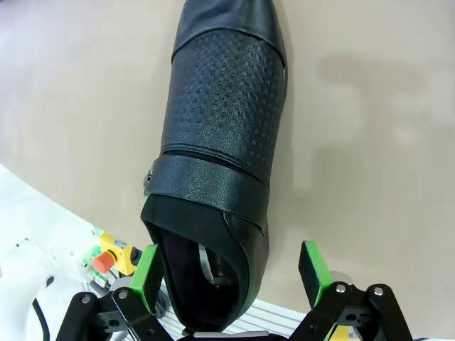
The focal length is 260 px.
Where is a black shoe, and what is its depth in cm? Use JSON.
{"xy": [214, 142], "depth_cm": 13.2}
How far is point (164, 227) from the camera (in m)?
0.126
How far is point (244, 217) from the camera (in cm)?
13.0
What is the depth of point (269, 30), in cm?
13.8
